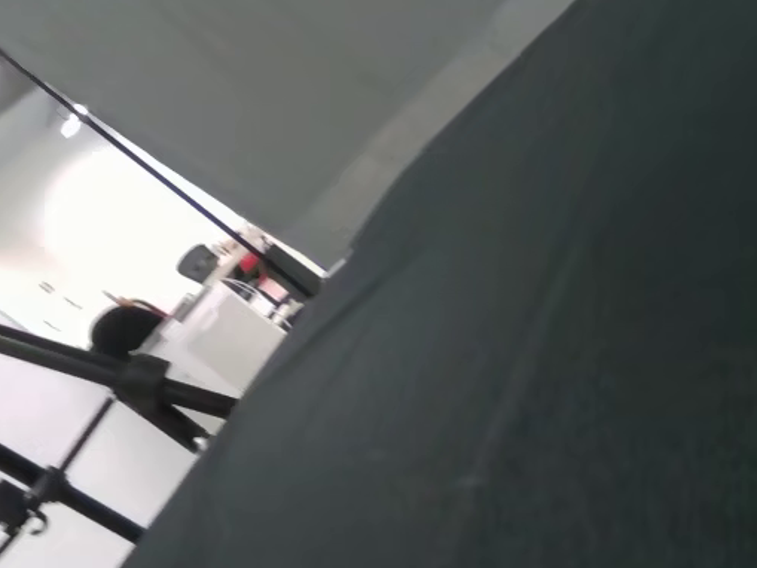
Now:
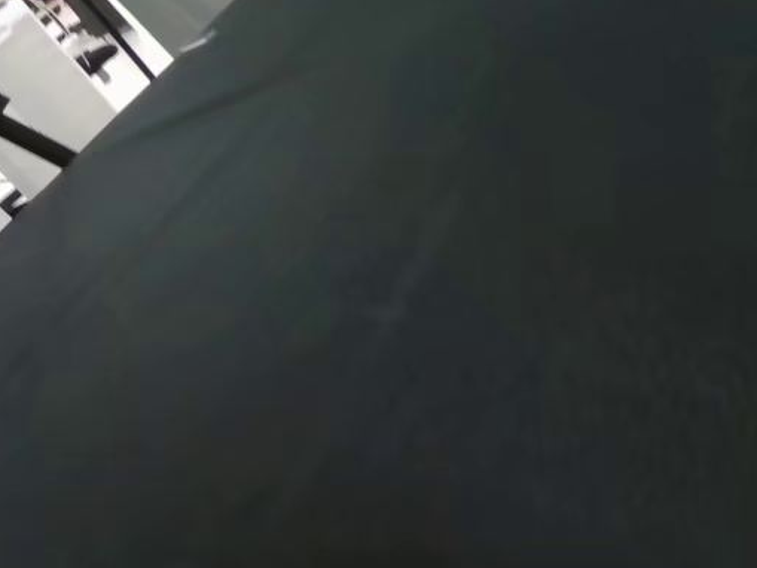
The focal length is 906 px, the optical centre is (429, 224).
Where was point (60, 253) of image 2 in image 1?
[210, 503]
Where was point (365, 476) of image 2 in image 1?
out of view
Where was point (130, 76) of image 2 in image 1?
hidden
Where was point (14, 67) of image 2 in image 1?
[223, 344]
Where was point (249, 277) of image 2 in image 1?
[355, 478]
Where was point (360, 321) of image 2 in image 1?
[455, 499]
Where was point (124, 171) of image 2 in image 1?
[270, 404]
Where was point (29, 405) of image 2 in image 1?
out of view
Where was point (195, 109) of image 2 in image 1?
[331, 323]
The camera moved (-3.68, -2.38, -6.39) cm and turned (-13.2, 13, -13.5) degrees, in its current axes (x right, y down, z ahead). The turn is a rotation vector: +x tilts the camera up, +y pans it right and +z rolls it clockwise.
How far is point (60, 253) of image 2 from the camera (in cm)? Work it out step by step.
In image 1: (210, 503)
Lens distortion: small
Corrected for the turn = (210, 503) rotated by (13.2, -13, 13.5) degrees = (-50, 216)
Shift in x = -50 - 60 = -110 px
Pixels from centre = -50 - 429 = -479 px
Depth = (focal length · move right - pixels from centre · move ahead) / shift = (906 · (-3.68) - (-479) · (-6.39)) / (-110) = (-3334.08 - 3060.81) / (-110) = -6394.89 / (-110) = 58.1 cm
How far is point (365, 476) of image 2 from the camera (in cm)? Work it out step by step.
In image 1: out of view, so can't triangulate
Depth by eye ≈ 25.4 cm
